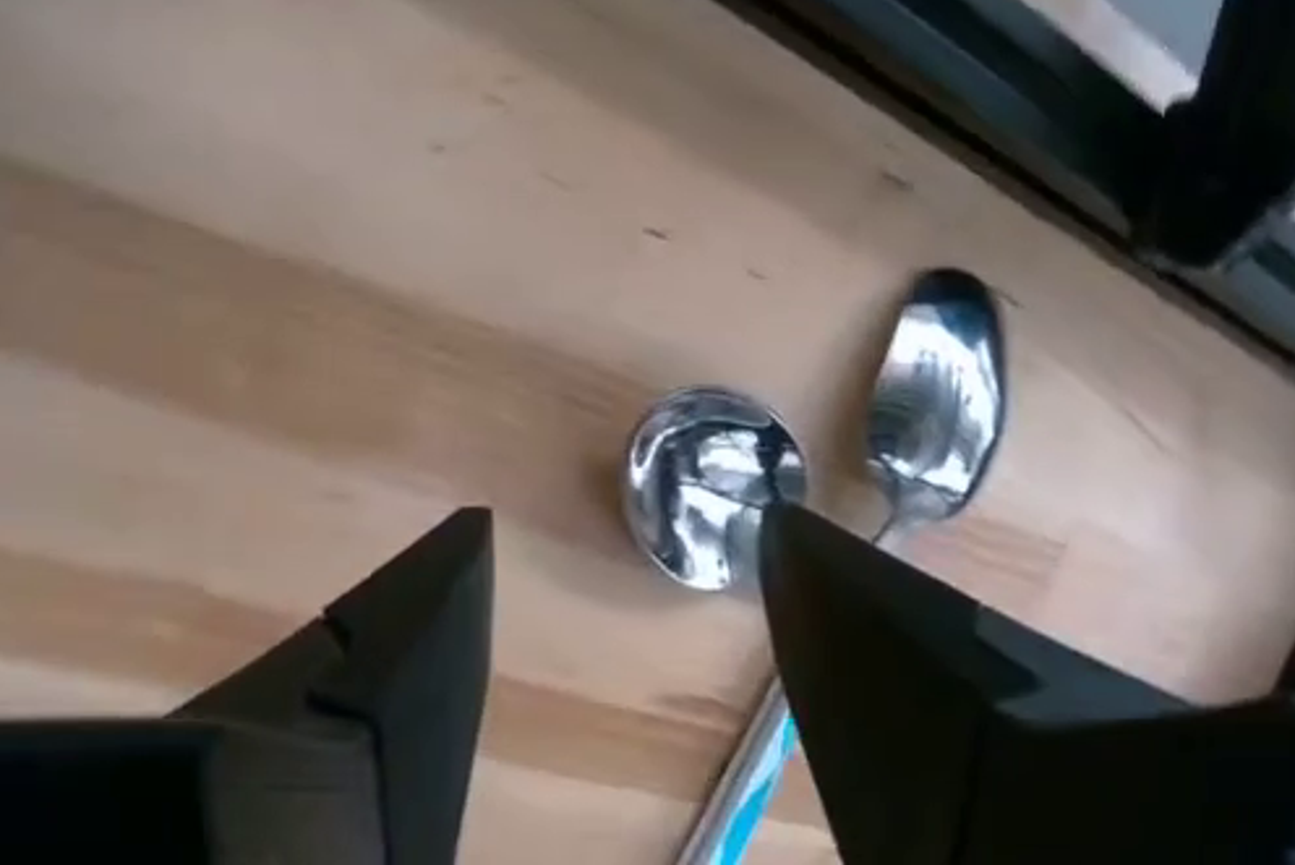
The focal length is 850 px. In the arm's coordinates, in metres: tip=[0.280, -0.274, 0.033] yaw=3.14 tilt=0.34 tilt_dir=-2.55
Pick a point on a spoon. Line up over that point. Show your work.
Spoon: at (714, 463)
Spot straight below the gripper: (536, 452)
Error right in the image ≈ 0.029 m
Error up in the image ≈ -0.002 m
Image right, in the arm's axes = (cos(yaw), sin(yaw)) = (cos(3.14), sin(3.14)) = (-1.000, 0.002)
Image up, in the arm's axes = (-sin(yaw), cos(yaw)) = (-0.002, -1.000)
Move = error right × image right + error up × image up = 0.029 × (-1.000, 0.002) + (-0.002) × (-0.002, -1.000) = (-0.029, 0.002) m
New position = tip + move = (0.280, -0.274) + (-0.029, 0.002) = (0.251, -0.272) m
Distance to move = √((-0.029)² + 0.002²) = 0.029 m
Lined up already (within 0.02 m)? 0.029 ≥ 0.02, so no
